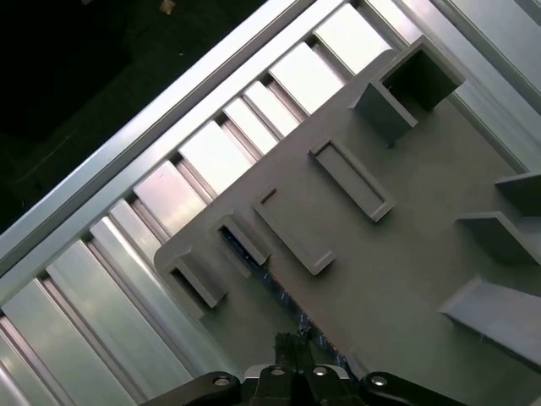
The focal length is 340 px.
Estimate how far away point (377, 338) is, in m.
0.204
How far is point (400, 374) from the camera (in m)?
0.202
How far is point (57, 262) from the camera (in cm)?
22.1
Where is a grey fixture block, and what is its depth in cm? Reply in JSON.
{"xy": [344, 168], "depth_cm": 19.9}
